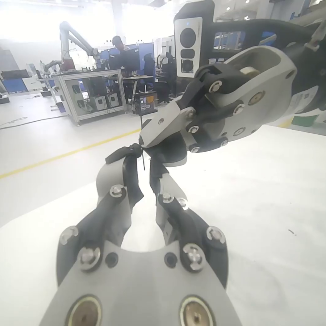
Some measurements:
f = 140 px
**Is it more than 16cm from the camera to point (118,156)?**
No.

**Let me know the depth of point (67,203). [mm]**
331mm.

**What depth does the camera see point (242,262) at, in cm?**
24.2cm.

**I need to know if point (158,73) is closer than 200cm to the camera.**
No.

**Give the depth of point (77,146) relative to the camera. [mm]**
2032mm.

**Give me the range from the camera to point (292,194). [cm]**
35.7cm.

